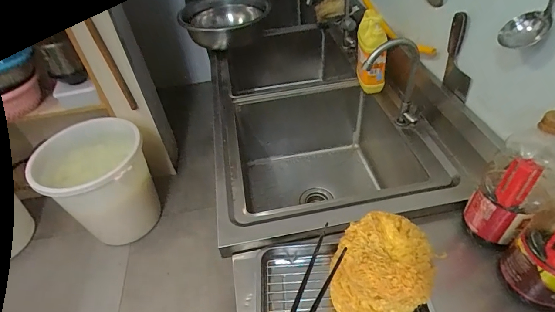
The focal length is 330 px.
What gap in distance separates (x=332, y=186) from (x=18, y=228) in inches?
62.23

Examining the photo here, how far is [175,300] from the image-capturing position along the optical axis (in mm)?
1491

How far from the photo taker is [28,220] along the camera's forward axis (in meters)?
1.678

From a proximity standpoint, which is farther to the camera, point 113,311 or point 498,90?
point 113,311

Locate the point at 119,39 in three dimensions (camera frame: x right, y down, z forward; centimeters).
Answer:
(-62.1, -45.5, 129.4)

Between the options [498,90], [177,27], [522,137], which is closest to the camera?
[522,137]

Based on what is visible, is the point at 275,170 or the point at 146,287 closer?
the point at 275,170

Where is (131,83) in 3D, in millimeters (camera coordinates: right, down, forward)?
(-652, -326, 1474)

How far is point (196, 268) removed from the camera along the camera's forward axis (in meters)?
1.524

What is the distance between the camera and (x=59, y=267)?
5.273 feet

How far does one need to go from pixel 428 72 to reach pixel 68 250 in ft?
5.815

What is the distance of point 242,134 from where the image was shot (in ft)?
3.950

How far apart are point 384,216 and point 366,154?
0.771m

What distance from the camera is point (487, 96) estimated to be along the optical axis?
0.734 m

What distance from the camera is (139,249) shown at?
5.230ft

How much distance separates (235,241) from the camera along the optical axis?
0.696 metres

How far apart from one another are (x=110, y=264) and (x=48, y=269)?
30.9cm

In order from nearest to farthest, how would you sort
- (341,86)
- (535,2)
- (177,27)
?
(535,2) < (341,86) < (177,27)

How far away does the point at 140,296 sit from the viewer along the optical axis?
151.8 centimetres

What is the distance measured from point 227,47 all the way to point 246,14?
16.0 centimetres

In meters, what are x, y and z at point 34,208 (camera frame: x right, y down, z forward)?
(-1.264, 0.275, 1.718)

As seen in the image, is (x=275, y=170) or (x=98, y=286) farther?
(x=98, y=286)

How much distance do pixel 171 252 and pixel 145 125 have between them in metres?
0.617
